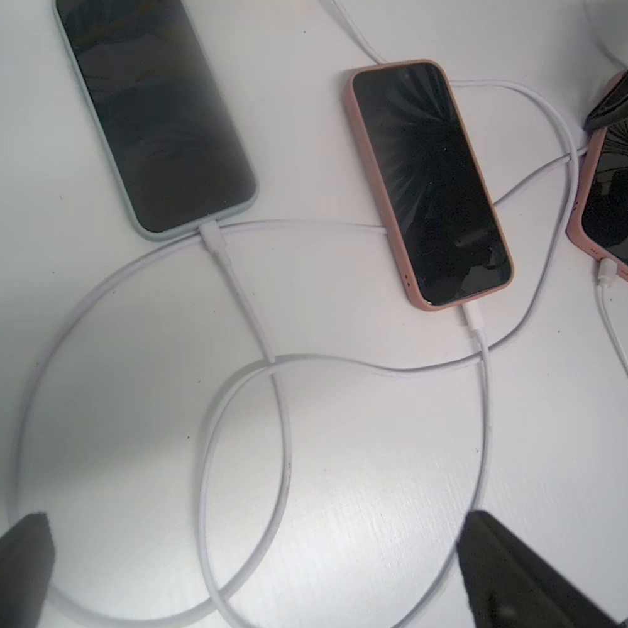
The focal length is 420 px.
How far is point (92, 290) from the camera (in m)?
0.219
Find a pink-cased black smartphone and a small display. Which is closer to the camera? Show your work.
Pink-cased black smartphone: at (416, 151), depth: about 26.6 cm
Small display: at (152, 91), depth: about 23.7 cm
Comparison: 23.7 < 26.6
Answer: small display
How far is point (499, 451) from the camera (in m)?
0.252
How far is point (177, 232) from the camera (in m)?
0.228
